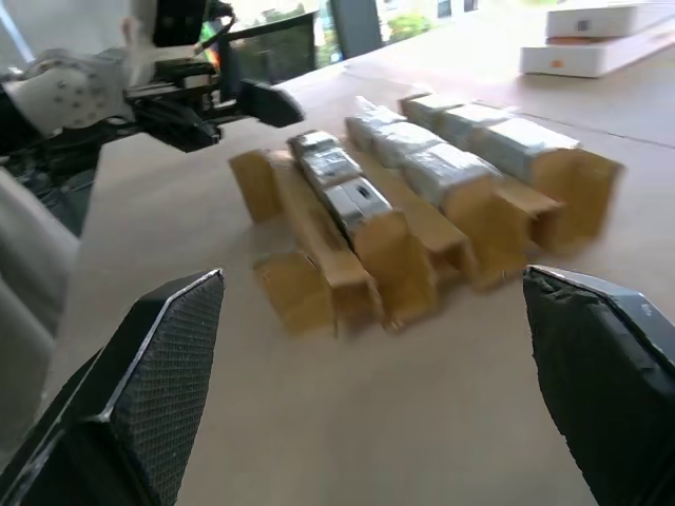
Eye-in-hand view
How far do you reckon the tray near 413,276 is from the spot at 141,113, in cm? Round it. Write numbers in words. twenty-three centimetres
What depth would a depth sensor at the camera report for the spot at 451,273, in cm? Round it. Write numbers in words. nineteen centimetres
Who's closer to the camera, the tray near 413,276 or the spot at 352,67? the tray near 413,276
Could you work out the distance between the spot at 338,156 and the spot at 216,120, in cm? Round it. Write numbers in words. thirteen centimetres
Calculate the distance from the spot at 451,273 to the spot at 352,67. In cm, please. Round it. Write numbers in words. fifty-four centimetres
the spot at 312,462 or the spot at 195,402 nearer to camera the spot at 195,402
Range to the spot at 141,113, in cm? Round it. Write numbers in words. twenty-nine centimetres
